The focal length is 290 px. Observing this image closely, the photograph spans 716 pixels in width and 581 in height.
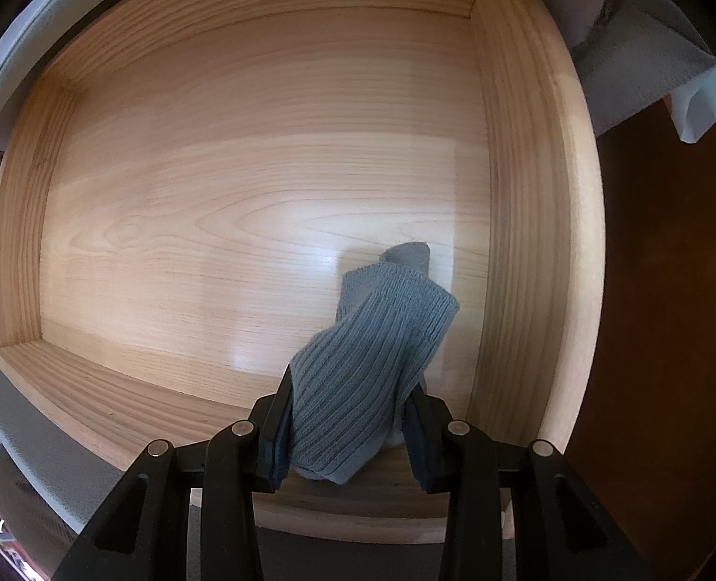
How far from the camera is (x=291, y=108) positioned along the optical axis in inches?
6.16

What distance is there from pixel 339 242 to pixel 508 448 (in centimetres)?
12.7

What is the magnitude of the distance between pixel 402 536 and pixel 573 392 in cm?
8.6

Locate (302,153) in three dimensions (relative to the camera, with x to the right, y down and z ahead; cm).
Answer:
(-3.2, -8.1, 15.7)

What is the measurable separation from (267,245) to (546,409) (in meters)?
0.157

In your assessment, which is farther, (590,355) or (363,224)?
(363,224)

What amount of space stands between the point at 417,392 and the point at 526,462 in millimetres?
46

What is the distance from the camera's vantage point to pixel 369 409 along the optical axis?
94 millimetres

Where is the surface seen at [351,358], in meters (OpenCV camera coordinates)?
(-0.002, 0.023, 0.095)

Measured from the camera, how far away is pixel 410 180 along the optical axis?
0.154 m

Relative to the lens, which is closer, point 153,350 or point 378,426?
point 378,426

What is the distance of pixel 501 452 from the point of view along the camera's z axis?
7.2 cm

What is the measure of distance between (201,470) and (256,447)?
0.73 inches

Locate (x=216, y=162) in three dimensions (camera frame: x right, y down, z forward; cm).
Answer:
(-9.1, -8.4, 16.2)

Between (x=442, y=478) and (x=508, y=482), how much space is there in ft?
0.080

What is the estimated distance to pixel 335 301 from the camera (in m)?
0.159

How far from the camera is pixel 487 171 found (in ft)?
0.493

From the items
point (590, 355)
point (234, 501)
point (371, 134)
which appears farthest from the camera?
point (371, 134)

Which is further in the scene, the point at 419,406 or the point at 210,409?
the point at 210,409

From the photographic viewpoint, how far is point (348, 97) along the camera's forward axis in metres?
0.154

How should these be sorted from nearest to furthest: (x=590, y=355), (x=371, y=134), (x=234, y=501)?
(x=234, y=501) < (x=590, y=355) < (x=371, y=134)

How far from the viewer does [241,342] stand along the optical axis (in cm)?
16.5

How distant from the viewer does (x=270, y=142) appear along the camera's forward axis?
15.9cm
